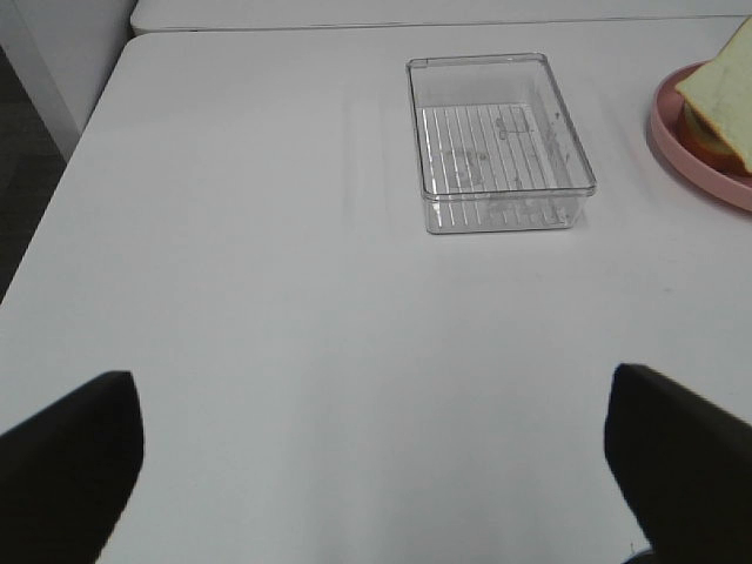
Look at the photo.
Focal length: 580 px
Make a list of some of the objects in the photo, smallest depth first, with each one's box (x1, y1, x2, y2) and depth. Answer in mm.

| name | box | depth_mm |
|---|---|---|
| bread slice | [676, 18, 752, 175] | 509 |
| bread slice | [676, 103, 748, 176] | 515 |
| clear plastic basket | [407, 53, 596, 234] | 550 |
| pink plate | [650, 63, 752, 212] | 559 |

